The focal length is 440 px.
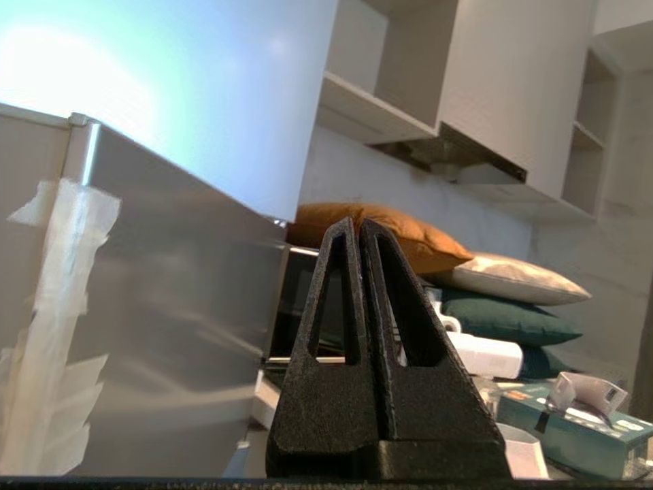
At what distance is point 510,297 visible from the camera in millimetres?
1468

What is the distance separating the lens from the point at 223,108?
659 mm

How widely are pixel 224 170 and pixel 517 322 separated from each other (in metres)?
1.141

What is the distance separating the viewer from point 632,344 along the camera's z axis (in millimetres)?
2113

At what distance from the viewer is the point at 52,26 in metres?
0.518

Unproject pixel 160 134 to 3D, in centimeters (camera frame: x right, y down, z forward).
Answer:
(-22.9, -15.2, 60.6)

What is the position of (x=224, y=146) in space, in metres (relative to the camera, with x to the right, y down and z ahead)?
(-0.154, -0.148, 0.665)

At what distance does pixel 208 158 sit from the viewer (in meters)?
0.652

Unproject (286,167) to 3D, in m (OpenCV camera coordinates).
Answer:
(-0.066, -0.130, 0.738)

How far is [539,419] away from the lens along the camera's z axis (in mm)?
750

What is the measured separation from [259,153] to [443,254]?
0.678 m

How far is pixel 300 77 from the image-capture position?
28.90 inches

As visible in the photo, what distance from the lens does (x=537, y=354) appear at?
1515mm

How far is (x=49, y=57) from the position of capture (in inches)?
20.43

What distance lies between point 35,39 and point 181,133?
195 millimetres
